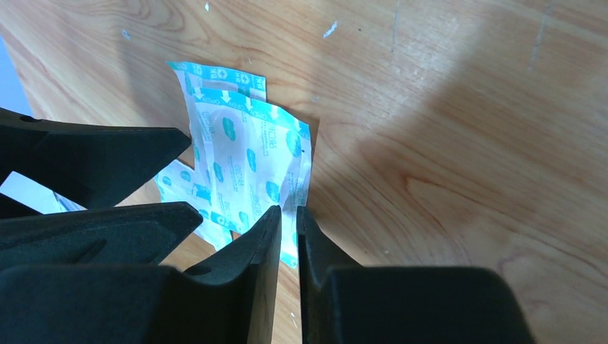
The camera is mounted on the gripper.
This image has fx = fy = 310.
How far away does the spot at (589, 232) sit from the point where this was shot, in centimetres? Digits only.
8.1
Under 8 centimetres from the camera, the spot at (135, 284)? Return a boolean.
true
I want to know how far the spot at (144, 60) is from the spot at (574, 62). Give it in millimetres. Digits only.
198
